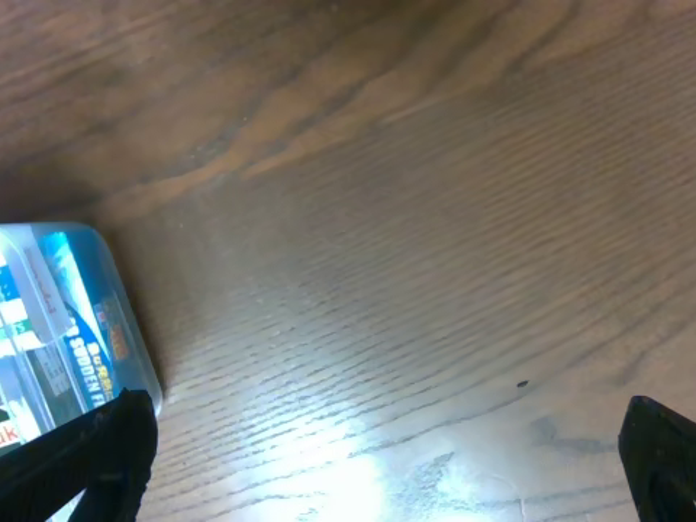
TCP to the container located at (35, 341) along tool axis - 8.9cm
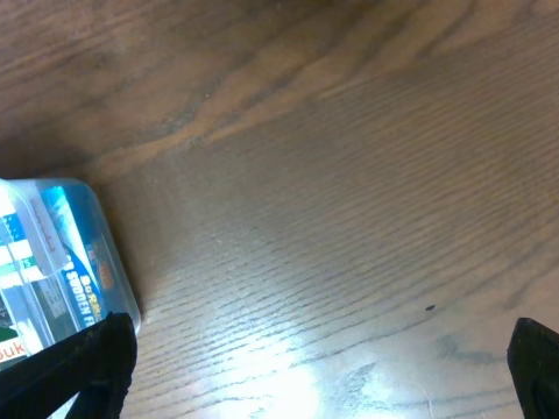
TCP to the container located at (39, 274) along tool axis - 8.9cm
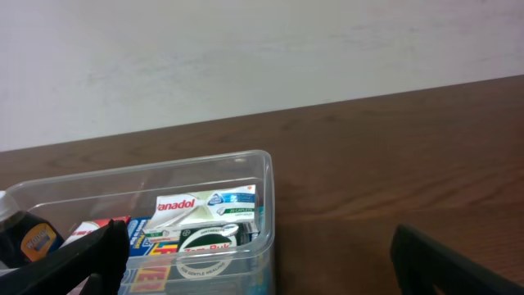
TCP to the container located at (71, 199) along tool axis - 20.7cm
